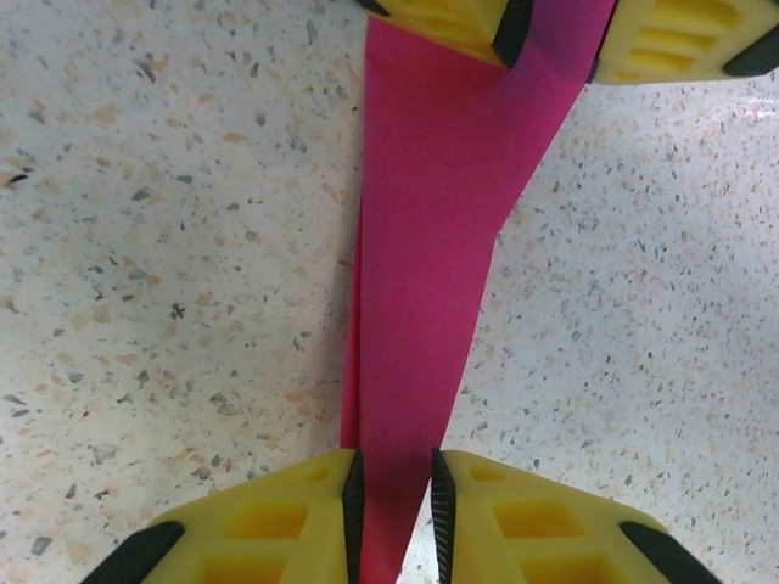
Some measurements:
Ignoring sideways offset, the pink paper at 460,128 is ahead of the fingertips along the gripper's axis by 2.0 in.
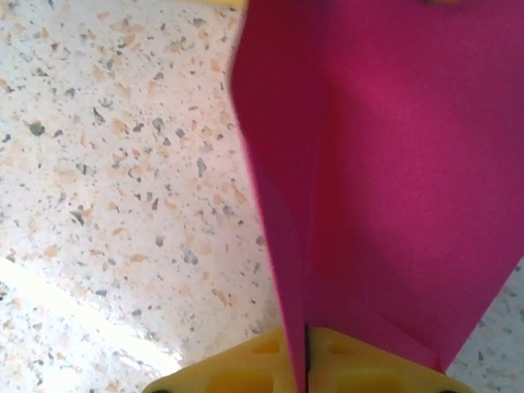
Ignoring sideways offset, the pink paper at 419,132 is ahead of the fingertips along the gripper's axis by 0.8 in.
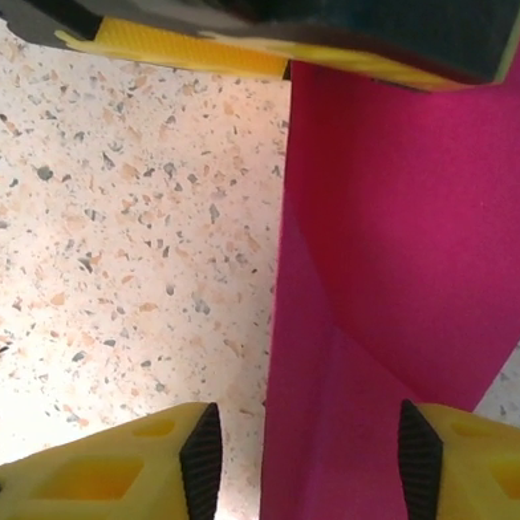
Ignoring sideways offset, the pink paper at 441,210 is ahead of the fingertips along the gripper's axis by 1.7 in.
